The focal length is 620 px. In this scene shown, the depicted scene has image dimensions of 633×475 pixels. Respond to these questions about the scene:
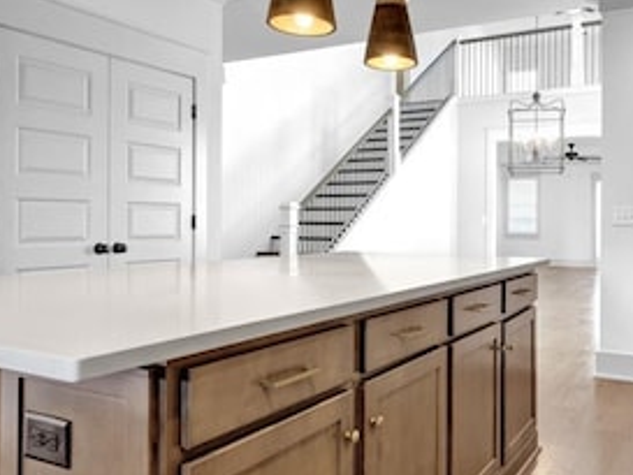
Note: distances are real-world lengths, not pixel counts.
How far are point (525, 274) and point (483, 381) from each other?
1.89 feet

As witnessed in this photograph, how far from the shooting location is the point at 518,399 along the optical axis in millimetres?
2537

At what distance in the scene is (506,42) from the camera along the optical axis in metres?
8.90

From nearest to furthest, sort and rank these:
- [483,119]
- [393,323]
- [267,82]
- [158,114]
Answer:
[393,323] < [158,114] < [267,82] < [483,119]

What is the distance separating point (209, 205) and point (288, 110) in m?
3.26

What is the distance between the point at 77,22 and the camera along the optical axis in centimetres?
367

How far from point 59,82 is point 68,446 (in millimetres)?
2882

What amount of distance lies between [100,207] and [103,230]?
0.13 m

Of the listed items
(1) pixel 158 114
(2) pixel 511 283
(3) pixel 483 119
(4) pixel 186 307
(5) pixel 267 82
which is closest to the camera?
(4) pixel 186 307

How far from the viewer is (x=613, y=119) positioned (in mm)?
3949

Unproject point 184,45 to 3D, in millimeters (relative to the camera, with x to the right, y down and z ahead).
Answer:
(-826, -1276, 4277)

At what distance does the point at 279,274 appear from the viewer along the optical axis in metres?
2.12

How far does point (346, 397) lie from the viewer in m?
1.43

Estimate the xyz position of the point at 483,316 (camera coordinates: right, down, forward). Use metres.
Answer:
(0.60, 0.28, 2.16)

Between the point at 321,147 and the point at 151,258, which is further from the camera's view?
the point at 321,147

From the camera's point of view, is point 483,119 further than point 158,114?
Yes

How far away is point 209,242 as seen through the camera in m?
4.60

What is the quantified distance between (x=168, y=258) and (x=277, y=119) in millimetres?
3483

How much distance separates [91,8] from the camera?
3.75 metres

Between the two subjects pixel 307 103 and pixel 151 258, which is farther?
pixel 307 103

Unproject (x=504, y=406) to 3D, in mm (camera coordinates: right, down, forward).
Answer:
(743, 658, 2365)

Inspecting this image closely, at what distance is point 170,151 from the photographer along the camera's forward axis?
4.22m

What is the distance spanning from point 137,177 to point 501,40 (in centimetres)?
674
